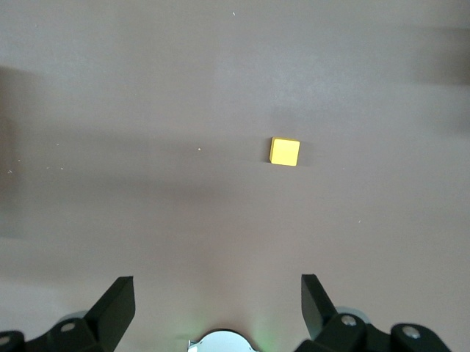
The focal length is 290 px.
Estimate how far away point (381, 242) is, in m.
0.642
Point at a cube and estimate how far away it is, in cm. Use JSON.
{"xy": [284, 151], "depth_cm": 55.5}
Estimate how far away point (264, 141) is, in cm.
59.9
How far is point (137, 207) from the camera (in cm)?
65.0
